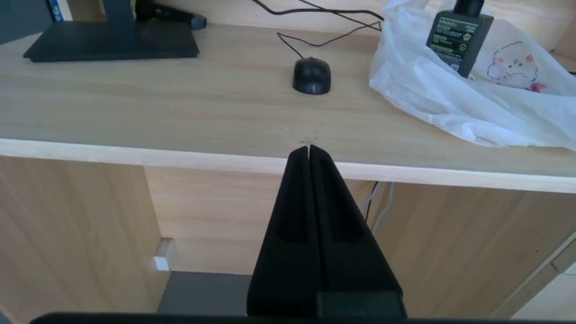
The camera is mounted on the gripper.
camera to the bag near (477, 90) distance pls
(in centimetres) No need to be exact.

Its depth is about 31 centimetres.

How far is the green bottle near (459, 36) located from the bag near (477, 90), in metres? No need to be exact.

Around 0.13 metres, point to point.

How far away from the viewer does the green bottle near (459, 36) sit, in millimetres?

Looks like 390 millimetres.

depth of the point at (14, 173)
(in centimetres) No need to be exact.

Depth: 48 centimetres.

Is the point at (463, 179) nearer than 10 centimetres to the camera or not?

no

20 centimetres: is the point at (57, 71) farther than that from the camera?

yes

